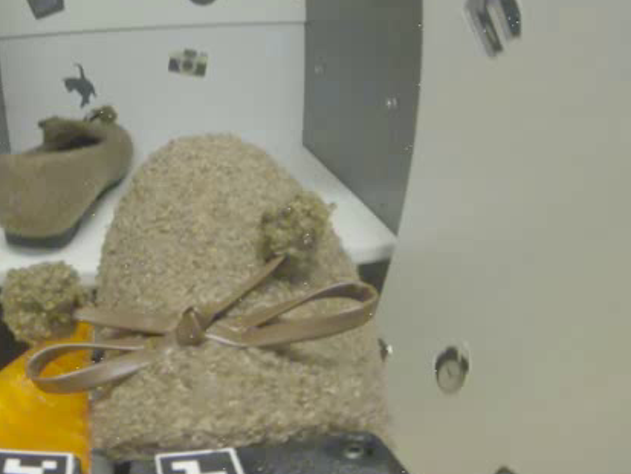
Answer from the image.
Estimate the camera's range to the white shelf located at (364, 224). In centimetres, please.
41.3 centimeters
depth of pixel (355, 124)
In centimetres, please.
44.4 centimeters
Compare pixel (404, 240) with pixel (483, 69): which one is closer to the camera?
pixel (483, 69)
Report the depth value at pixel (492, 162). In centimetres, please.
26.9 centimeters
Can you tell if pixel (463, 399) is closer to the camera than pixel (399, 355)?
yep
